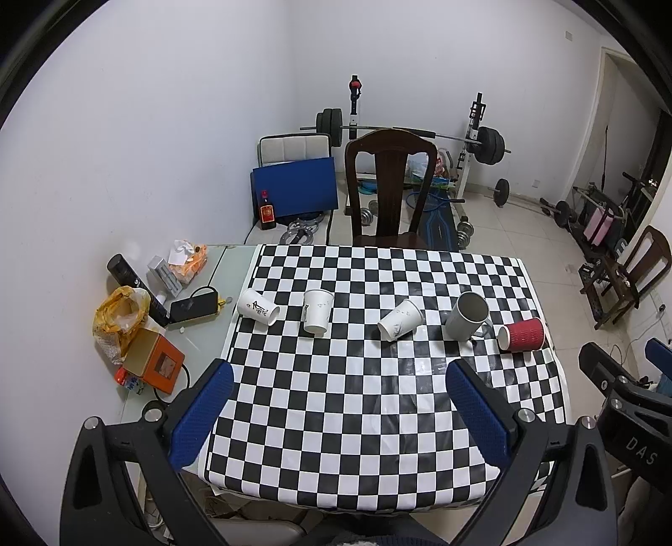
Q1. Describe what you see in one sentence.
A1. Two dark robot arms with blue pads reach over a table with a checkered cloth holding several cups, in a white-walled room with wooden chairs and barbells in the background.

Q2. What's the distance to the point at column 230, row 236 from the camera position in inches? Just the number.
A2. 42

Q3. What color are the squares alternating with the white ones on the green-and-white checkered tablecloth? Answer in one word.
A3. Black

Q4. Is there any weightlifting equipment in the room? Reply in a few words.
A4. Yes, barbells at the back.

